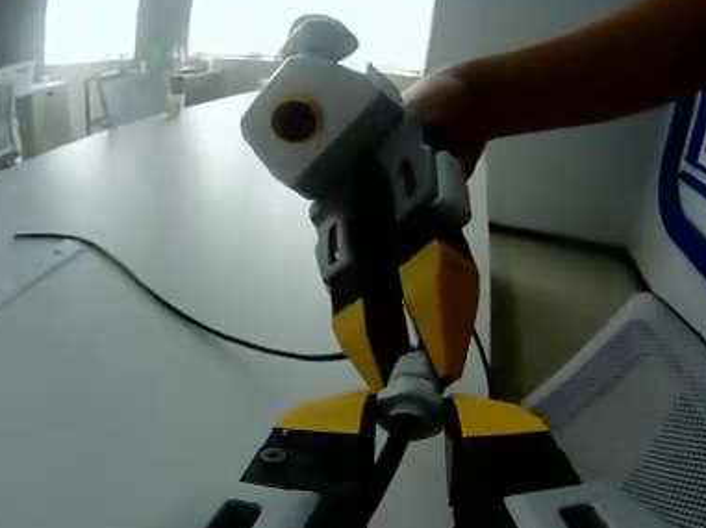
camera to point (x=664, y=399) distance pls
about 198 millimeters
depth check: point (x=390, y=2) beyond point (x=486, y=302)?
yep
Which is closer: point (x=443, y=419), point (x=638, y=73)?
point (x=443, y=419)
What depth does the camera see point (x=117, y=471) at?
about 239 millimeters
